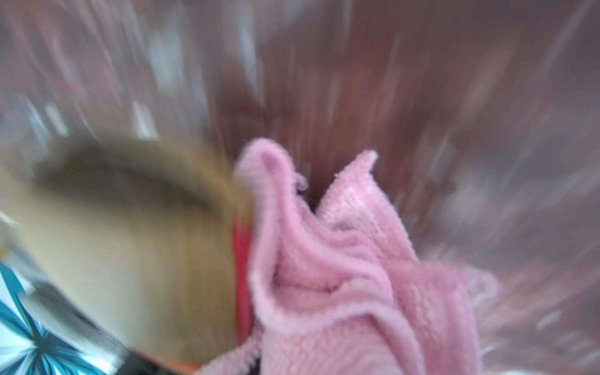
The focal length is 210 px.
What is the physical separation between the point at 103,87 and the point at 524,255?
14.6cm

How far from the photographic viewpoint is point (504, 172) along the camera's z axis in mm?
51

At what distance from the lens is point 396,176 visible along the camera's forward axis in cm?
6.0

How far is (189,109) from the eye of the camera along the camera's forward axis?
6.9 centimetres

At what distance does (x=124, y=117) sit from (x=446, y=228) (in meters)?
0.12

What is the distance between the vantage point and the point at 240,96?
6.1 centimetres

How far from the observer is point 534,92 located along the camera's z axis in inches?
1.66

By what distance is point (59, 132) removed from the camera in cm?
9.7

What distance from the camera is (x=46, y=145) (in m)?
0.11

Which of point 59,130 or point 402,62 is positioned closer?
point 402,62

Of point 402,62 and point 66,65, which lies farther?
point 66,65

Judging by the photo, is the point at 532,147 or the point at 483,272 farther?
the point at 483,272

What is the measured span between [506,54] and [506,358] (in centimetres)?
11.5

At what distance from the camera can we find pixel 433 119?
5.0cm

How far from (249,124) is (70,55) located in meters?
0.07

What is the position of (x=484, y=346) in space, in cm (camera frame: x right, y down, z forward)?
(8.0, 6.4, 8.9)

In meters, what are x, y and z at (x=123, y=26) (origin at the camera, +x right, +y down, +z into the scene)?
(-0.049, -0.042, 0.060)
